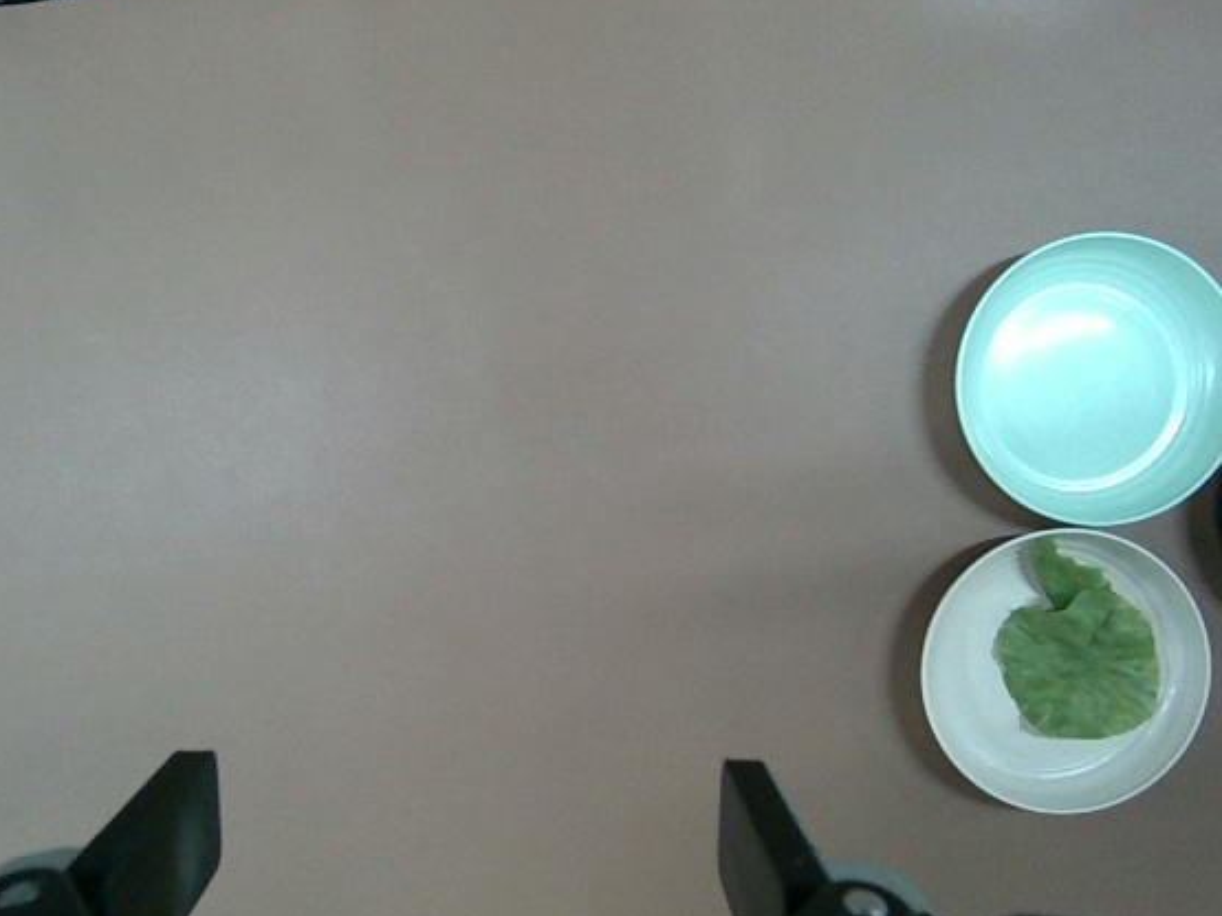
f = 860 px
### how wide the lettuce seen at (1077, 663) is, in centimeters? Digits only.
11.1

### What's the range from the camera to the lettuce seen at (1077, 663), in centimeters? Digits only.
58.9

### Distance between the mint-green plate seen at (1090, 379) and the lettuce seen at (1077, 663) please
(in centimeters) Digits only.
19.8

